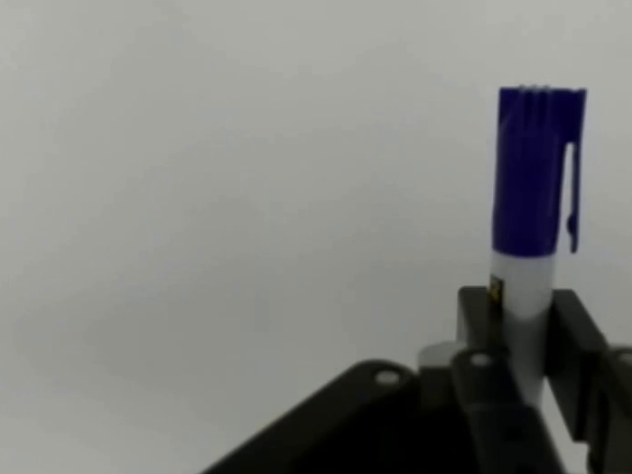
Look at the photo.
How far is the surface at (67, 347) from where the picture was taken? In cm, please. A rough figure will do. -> I'd estimate 33 cm.
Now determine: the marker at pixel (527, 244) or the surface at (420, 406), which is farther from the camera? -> The marker at pixel (527, 244) is farther.
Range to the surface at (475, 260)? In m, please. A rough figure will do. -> Depth: 0.30 m.
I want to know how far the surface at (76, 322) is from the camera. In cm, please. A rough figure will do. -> The depth is 33 cm.
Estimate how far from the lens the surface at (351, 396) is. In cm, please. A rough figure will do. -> Estimated at 11 cm.
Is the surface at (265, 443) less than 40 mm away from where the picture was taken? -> No.
